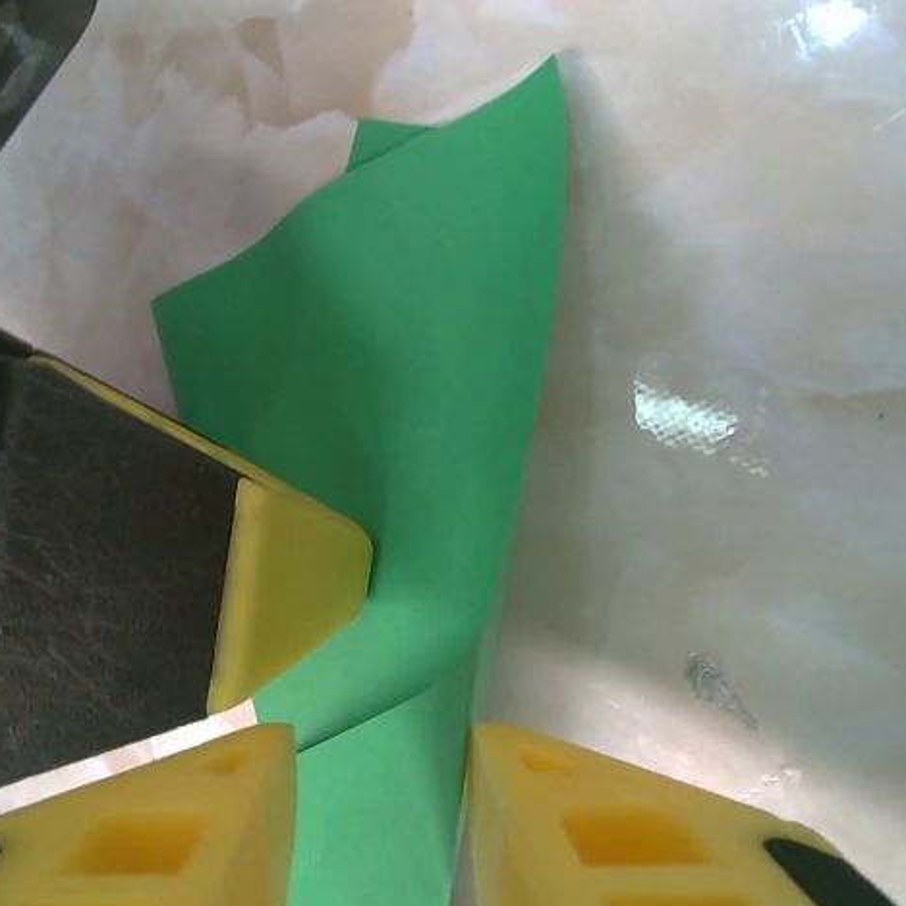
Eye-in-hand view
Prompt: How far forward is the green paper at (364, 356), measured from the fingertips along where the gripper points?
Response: Approx. 6.4 cm.

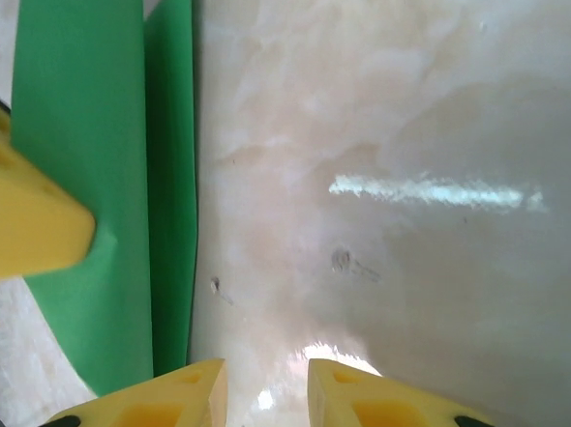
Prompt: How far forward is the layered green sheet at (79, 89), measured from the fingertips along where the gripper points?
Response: Approx. 4.0 cm.

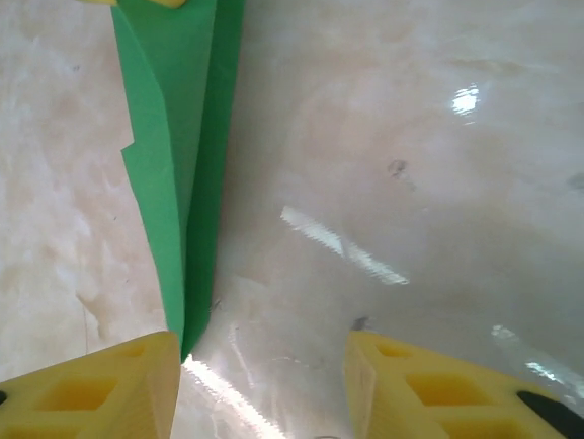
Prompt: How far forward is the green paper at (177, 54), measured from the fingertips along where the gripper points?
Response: Approx. 4.4 cm.

